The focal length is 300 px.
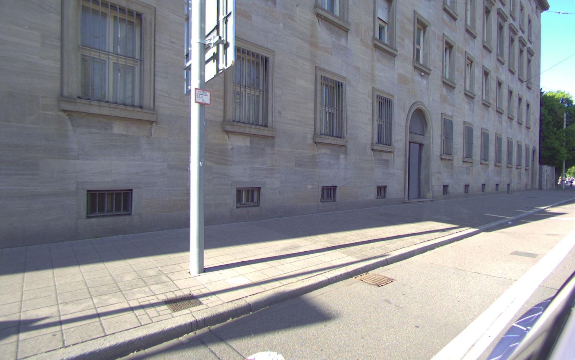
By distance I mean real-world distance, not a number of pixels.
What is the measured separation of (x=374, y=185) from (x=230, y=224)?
6.88 m

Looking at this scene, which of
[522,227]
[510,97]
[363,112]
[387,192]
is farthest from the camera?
[510,97]

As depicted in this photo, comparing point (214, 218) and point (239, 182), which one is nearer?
point (214, 218)

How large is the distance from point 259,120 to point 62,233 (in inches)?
209

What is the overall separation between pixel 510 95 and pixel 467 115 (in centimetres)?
1009

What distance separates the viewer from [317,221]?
829cm

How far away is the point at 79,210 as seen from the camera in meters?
5.68

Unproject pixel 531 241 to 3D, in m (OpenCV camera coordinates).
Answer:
(5.98, 1.49, 7.16)

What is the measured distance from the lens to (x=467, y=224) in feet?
29.2

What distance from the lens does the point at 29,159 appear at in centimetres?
520

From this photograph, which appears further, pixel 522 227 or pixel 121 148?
pixel 522 227

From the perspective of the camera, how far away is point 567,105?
1821 inches

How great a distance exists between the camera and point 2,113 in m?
4.95

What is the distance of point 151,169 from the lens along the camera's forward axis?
21.4 ft

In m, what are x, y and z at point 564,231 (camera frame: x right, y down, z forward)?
(7.87, 1.49, 8.34)

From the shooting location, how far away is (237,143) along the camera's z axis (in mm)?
7894

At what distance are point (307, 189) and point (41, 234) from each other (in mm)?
6697

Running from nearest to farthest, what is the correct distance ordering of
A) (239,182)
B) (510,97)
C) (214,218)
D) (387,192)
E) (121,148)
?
(121,148), (214,218), (239,182), (387,192), (510,97)

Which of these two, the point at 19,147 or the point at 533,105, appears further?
the point at 533,105

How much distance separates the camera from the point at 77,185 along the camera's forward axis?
5.65 meters

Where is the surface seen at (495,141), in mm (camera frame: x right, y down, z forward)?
(15910, -2507, 22365)

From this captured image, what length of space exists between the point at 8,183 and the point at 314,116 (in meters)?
7.69

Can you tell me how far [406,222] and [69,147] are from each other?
8.55m
